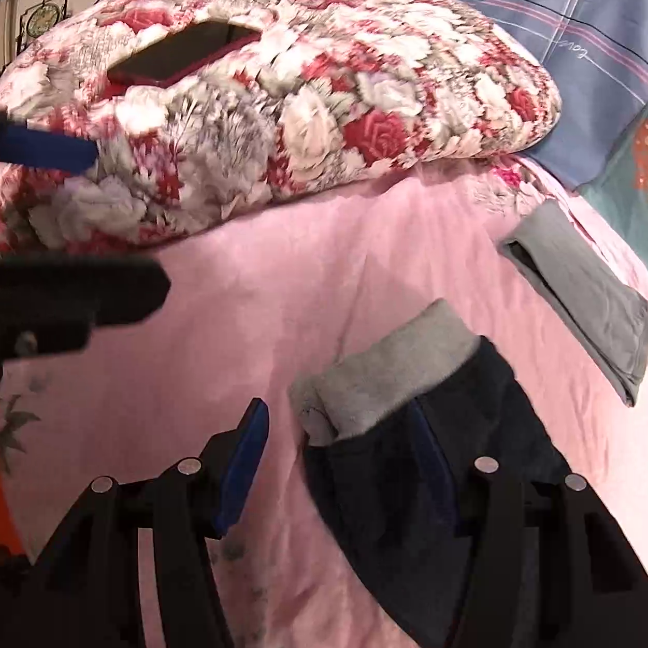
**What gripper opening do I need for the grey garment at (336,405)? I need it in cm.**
Approx. 3.1 cm.

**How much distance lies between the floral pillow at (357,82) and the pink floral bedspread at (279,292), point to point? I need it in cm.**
Approx. 18.8 cm.

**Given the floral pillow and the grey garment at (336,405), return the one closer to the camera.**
The grey garment.

